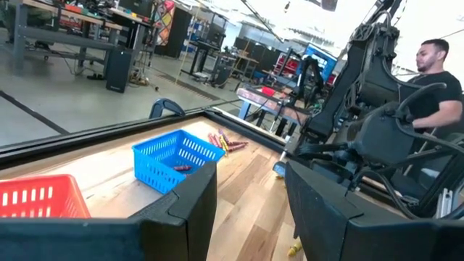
If the gripper were moved 6 centimetres forward, would its fingertips stop short of the orange basket at <44, 196>? True or false?
True.
In this photo, with respect to the orange basket at <44, 196>, does the blue basket at <176, 148> appear left or right?
Right.
To head to the orange basket at <44, 196>, should the blue basket at <176, 148> move down or up in the image?
Down.
